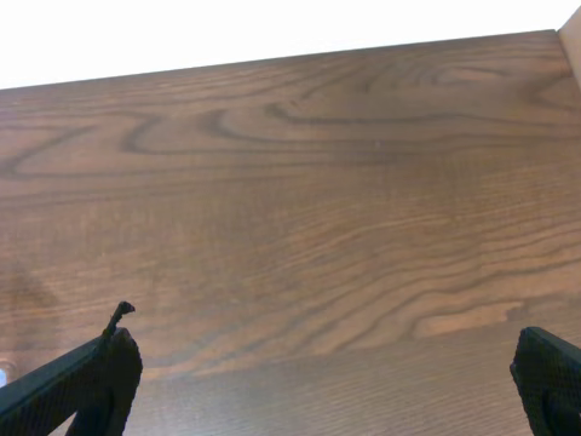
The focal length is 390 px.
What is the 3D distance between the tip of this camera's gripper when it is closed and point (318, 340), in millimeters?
310

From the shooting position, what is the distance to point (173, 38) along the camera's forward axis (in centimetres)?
43.3

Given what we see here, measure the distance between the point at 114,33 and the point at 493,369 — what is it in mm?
510

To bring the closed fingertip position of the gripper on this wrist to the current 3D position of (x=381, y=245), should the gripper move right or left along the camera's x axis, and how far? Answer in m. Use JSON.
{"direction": "right", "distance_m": 0.091}

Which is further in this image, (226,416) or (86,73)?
(86,73)

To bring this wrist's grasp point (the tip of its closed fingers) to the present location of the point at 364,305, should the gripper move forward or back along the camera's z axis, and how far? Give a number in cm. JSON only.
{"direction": "forward", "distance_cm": 30.4}

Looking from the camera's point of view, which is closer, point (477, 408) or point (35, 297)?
point (477, 408)

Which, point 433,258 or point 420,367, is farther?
point 433,258

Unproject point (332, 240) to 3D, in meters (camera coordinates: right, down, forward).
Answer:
(0.046, 0.024, 0.419)

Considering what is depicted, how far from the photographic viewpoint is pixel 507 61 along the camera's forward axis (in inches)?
18.61

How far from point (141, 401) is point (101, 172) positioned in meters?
0.246

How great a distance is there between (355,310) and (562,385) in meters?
0.330

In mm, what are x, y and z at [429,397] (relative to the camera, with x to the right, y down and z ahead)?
(135, 175, 370)

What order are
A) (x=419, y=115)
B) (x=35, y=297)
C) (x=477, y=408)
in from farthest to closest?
(x=419, y=115), (x=35, y=297), (x=477, y=408)

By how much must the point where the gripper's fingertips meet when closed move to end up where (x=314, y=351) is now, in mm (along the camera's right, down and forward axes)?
(17, 98, 294)

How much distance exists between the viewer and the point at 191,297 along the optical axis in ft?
1.347

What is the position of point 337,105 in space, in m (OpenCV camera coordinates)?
(0.057, -0.134, 0.465)

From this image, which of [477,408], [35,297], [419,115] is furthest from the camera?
[419,115]

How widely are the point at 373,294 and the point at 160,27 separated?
0.352 meters

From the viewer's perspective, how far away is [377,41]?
477 mm

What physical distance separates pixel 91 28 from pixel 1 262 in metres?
0.256

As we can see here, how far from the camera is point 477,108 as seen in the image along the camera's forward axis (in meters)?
0.456

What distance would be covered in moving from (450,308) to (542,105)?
278 mm

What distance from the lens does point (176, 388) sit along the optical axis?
38.6cm

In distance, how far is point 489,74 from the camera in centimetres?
46.9

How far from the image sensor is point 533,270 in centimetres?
39.8

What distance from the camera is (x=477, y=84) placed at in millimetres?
466
